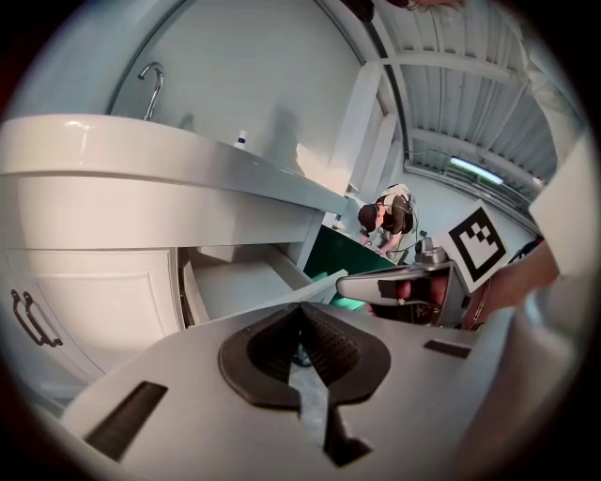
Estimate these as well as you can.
Q: Is point (252, 292) nearer the camera than point (311, 174) is?
A: yes
Q: Measure how far the point at (245, 287) and point (251, 250) are from each other.
A: It comes to 118 millimeters.
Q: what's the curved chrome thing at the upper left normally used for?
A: it's a faucet, used for running water into a sink.
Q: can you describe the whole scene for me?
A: a gripper with dark, ridged fingers fills the bottom of the view, and a white cabinet with a sink counter and a pulled-out drawer is on the left. on the right there's a black and white square marker, and further back someone in a dark cap is bending over. the room has white walls and a metal-looking ceiling with a lit strip light.
Q: Point (353, 128) or the point at (245, 287), farther from camera?
A: I'd go with point (353, 128).
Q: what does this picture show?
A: a fisheye view from a gripper next to a white vanity with an open drawer, with a person leaning over in the background.
